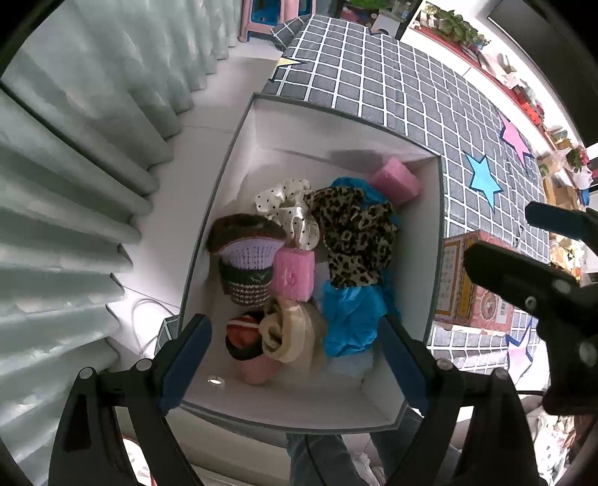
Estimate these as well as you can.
Between the point at (177, 244) and the point at (265, 272), the greater distance from the camera belongs to the point at (177, 244).
Of the two, the white box at pixel (435, 238) and the point at (395, 286), the one nearest the camera is the white box at pixel (435, 238).
Measured from the camera, the point at (273, 255) is 20 cm away.
In this image, the depth of the point at (230, 313) is roughly 25 cm.
The z-distance from the camera to the point at (280, 154) is 27 cm.
From where the picture was taken, the point at (133, 166) is about 61 cm away.
A straight line from the white box at pixel (435, 238) to the point at (273, 255) would be 15 cm long.
